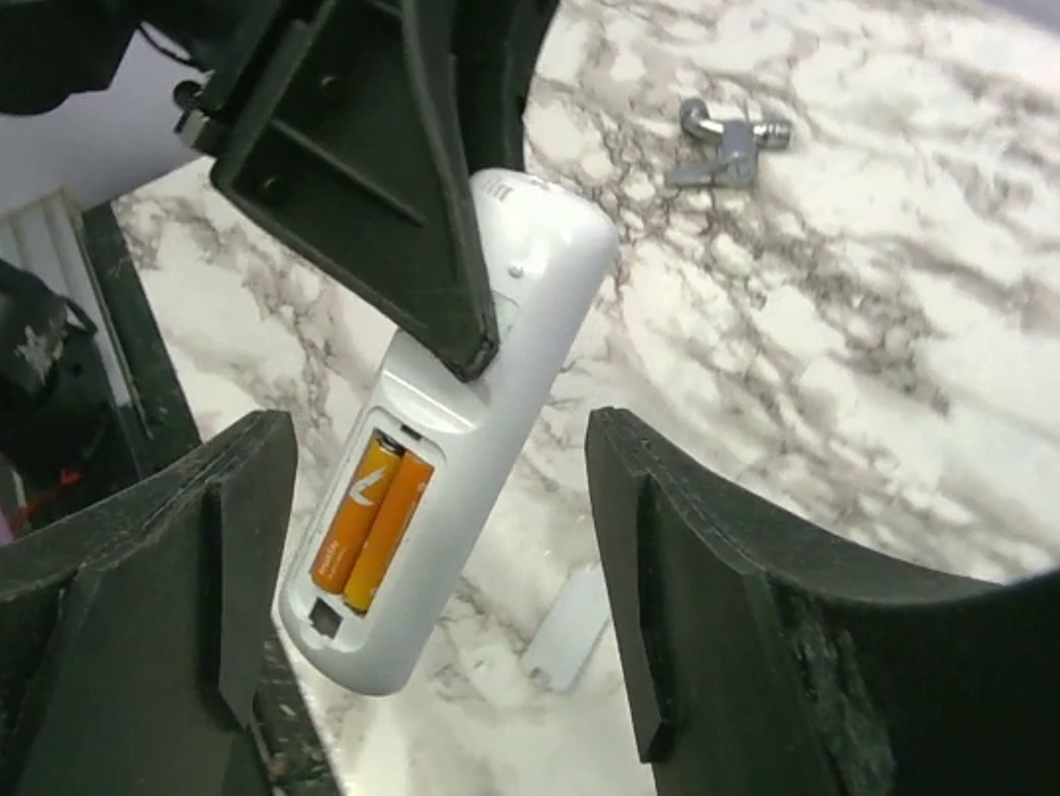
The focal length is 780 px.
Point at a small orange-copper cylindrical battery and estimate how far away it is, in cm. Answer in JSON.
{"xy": [358, 510], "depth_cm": 19.8}
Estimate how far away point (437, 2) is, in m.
0.191
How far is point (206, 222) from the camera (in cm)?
64.9
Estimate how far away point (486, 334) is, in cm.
17.8
